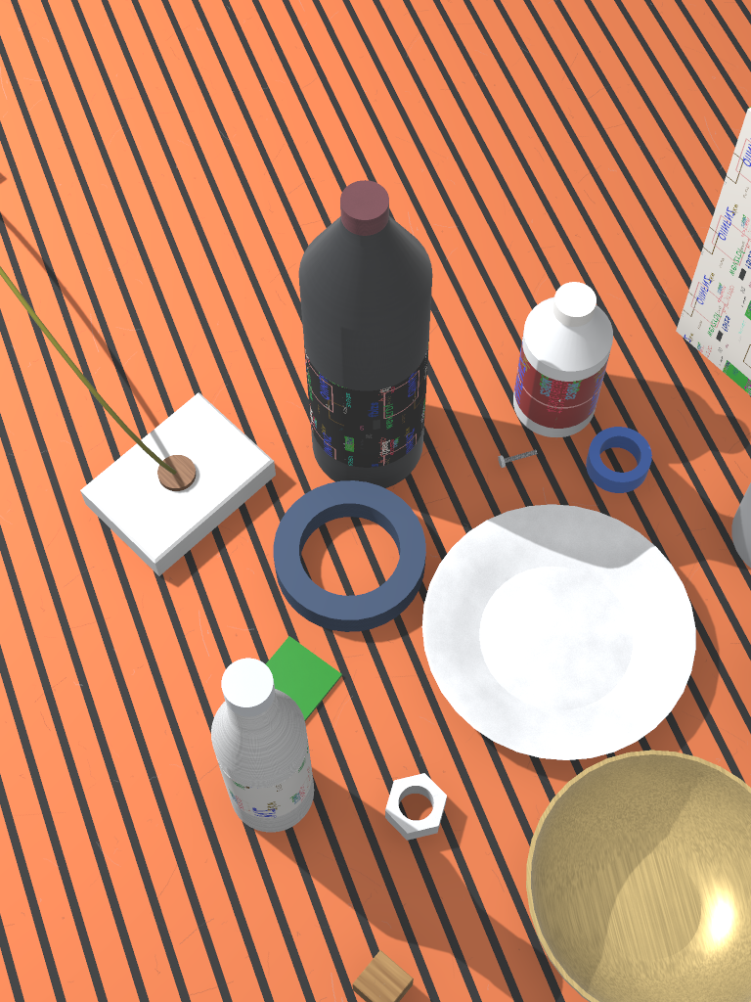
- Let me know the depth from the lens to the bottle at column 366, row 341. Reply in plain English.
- Maybe 1.001m.
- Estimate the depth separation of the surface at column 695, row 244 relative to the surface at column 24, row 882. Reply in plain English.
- My estimate is 0.235m.
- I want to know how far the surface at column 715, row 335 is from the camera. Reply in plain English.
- It's about 1.219m away.
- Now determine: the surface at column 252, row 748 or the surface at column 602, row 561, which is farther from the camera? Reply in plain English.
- That's the surface at column 602, row 561.
